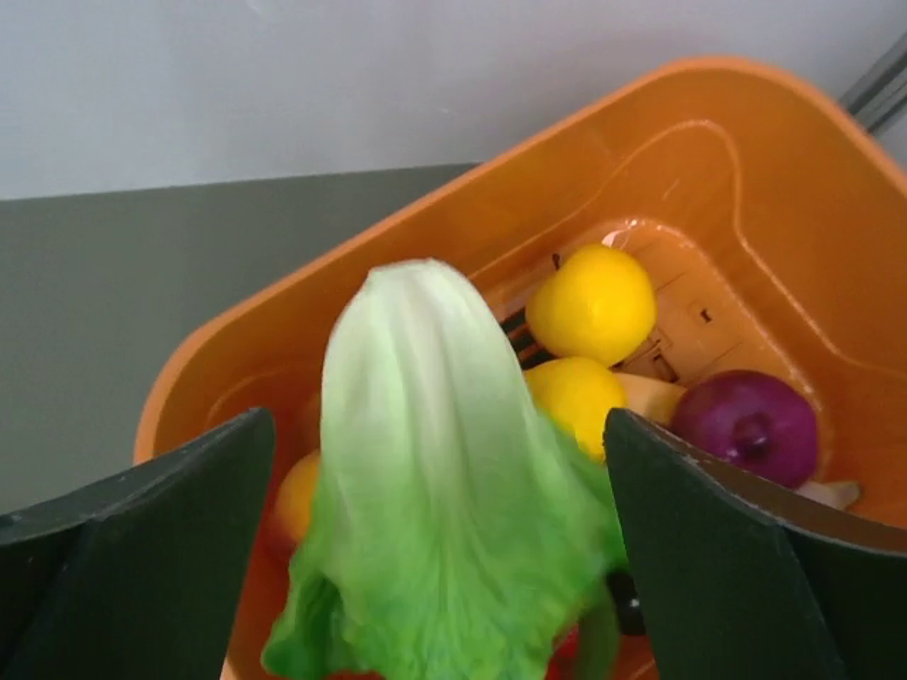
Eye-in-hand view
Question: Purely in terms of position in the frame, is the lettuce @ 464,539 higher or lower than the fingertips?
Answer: lower

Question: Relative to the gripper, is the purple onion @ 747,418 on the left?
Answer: no

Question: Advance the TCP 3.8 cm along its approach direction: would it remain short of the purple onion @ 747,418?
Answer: yes

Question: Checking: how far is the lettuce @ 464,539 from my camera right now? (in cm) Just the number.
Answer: 18.9

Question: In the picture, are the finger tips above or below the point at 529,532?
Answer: above

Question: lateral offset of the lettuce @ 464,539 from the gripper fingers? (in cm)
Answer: right by 0.7

